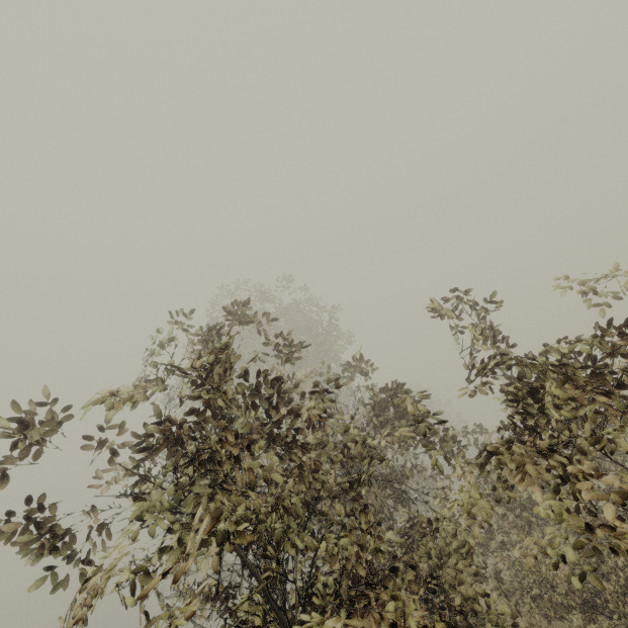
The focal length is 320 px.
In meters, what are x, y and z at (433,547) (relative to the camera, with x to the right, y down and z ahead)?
(1.92, 3.78, 5.25)

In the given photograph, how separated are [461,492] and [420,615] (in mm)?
1255

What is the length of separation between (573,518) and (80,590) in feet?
14.0

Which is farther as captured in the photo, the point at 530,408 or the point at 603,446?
the point at 530,408

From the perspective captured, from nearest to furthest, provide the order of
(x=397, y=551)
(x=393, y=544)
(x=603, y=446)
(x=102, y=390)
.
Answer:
(x=102, y=390)
(x=603, y=446)
(x=393, y=544)
(x=397, y=551)

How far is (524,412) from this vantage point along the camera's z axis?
3.25 m

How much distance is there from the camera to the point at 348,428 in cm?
383

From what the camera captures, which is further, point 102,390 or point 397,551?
point 397,551

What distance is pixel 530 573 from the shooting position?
680 cm

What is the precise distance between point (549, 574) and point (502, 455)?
6.21m

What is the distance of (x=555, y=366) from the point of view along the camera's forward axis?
2747 mm

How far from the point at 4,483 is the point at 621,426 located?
556 cm

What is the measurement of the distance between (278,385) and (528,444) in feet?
7.98

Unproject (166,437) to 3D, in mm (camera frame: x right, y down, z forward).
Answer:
(-1329, 1116, 2901)

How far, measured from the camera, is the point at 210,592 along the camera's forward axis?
3.38 meters

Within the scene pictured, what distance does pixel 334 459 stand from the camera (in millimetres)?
4470

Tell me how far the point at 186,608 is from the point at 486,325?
4914mm

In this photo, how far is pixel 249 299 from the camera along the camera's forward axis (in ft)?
16.9

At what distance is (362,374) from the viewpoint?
661cm

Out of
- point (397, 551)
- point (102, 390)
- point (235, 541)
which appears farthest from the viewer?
point (397, 551)

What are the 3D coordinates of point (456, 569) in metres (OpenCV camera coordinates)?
(2.08, 3.76, 4.78)

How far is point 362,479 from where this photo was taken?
335 centimetres
